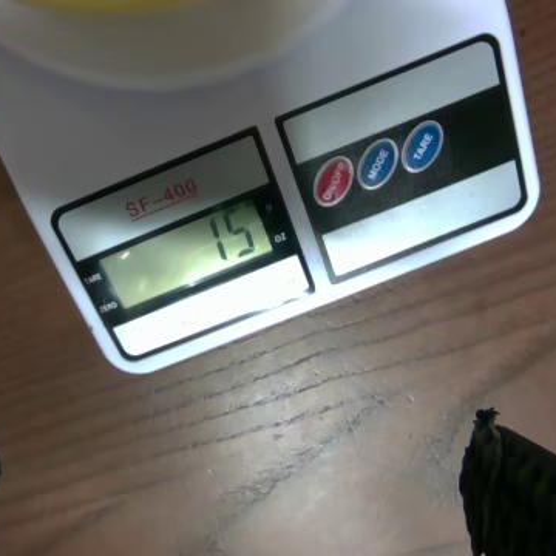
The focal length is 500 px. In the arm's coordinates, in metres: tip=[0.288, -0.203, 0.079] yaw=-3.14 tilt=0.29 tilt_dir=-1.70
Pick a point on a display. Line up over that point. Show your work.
Display: pixel (223, 240)
Spot straight below the gripper: (220, 341)
Gap right in the image ≈ 0.000 m
Gap up in the image ≈ 0.034 m
Image right, in the arm's axes = (cos(yaw), sin(yaw)) = (cos(-3.14), sin(-3.14)) = (-1.000, -0.002)
Image up, in the arm's axes = (-sin(yaw), cos(yaw)) = (0.002, -1.000)
Move = gap right * image right + gap up * image up = 0.000 * (-1.000, -0.002) + 0.034 * (0.002, -1.000) = (0.000, -0.034) m
Goal = tip + move = (0.288, -0.203) + (0.000, -0.034) = (0.288, -0.237) m
Length of the move = sqrt(0.000^2 + (-0.034)^2) = 0.034 m
Lined up before the move (within 0.02 m)? 0.034 >= 0.02, so no
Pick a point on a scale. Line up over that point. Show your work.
Scale: pixel (240, 187)
Spot straight below the gripper: (220, 341)
Gap right in the image ≈ 0.005 m
Gap up in the image ≈ 0.050 m
Image right, in the arm's axes = (cos(yaw), sin(yaw)) = (cos(-3.14), sin(-3.14)) = (-1.000, -0.002)
Image up, in the arm's axes = (-sin(yaw), cos(yaw)) = (0.002, -1.000)
Move = gap right * image right + gap up * image up = 0.005 * (-1.000, -0.002) + 0.050 * (0.002, -1.000) = (-0.005, -0.050) m
Goal = tip + move = (0.288, -0.203) + (-0.005, -0.050) = (0.283, -0.253) m
Length of the move = sqrt((-0.005)^2 + (-0.050)^2) = 0.050 m
Lined up before the move (within 0.02 m)? 0.050 >= 0.02, so no
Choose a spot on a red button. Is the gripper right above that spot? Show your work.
Red button: pixel (337, 175)
Spot straight below the gripper: (220, 341)
Gap right in the image ≈ 0.035 m
Gap up in the image ≈ 0.055 m
Image right, in the arm's axes = (cos(yaw), sin(yaw)) = (cos(-3.14), sin(-3.14)) = (-1.000, -0.002)
Image up, in the arm's axes = (-sin(yaw), cos(yaw)) = (0.002, -1.000)
Move = gap right * image right + gap up * image up = 0.035 * (-1.000, -0.002) + 0.055 * (0.002, -1.000) = (-0.035, -0.055) m
Goal = tip + move = (0.288, -0.203) + (-0.035, -0.055) = (0.253, -0.258) m
Length of the move = sqrt((-0.035)^2 + (-0.055)^2) = 0.065 m
Lined up (within 0.02 m)? 0.065 >= 0.02, so no
